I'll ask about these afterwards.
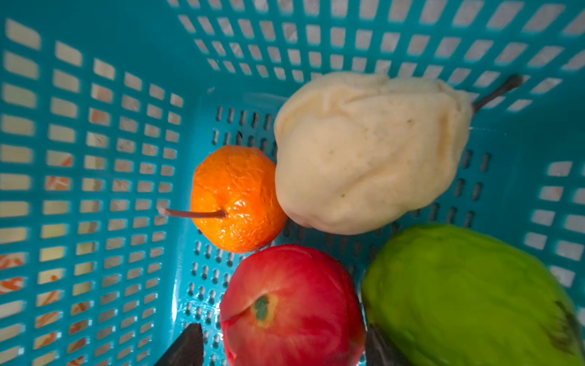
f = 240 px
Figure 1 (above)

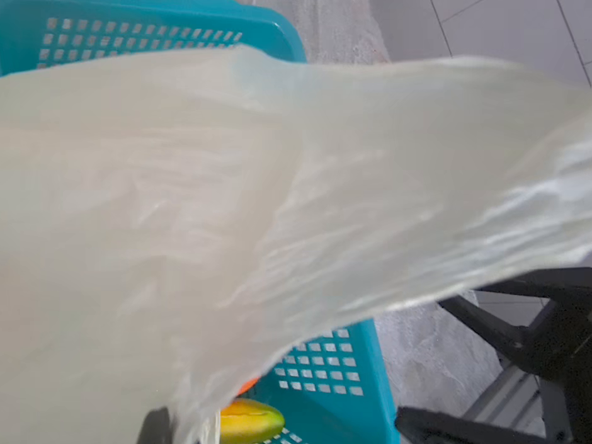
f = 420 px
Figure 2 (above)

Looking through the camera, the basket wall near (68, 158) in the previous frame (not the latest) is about 4 inches away.
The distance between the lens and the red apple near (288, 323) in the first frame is 3 inches.
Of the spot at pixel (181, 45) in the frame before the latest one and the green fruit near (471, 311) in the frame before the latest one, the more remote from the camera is the spot at pixel (181, 45) in the frame before the latest one.
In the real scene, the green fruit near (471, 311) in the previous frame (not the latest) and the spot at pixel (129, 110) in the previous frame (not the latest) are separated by 7 inches, point to point.
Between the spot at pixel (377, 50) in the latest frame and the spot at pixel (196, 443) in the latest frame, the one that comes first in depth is the spot at pixel (196, 443) in the latest frame.
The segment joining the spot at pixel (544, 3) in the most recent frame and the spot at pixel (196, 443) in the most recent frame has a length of 29 inches.
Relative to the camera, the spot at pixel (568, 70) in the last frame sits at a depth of 26 inches.
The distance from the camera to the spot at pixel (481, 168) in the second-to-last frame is 5 inches.
